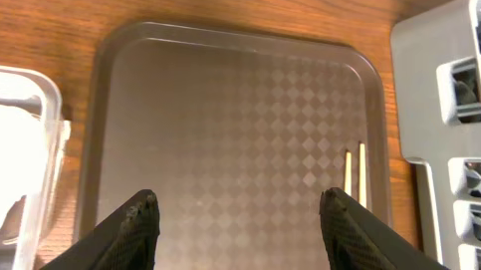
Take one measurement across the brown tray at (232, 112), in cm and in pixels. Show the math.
Real span ≈ 29.9 cm
Edge pixels: (86, 137), (387, 171)
Span in the image = √((387 − 86)² + (171 − 137)²) = 303 px
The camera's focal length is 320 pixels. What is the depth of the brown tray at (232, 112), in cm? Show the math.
Depth = focal length × real span ÷ span in the image = 320 × 29.9 ÷ 303 = 31.6 cm
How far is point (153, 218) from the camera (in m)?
0.09
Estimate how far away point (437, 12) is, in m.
0.34
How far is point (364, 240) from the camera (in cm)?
6.5
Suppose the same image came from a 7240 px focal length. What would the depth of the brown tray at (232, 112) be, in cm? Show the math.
Depth = focal length × real span ÷ span in the image = 7240 × 29.9 ÷ 303 = 714.4 cm
